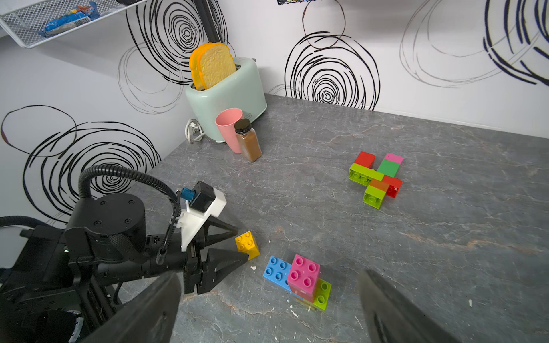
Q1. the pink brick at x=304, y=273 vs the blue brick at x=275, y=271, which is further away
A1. The blue brick

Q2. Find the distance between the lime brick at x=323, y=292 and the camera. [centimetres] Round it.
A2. 26 centimetres

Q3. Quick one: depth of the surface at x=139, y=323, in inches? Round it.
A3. 3 inches

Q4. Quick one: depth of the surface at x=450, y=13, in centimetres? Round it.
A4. 37 centimetres

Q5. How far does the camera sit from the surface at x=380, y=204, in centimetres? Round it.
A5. 38 centimetres

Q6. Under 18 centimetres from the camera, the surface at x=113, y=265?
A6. Nope

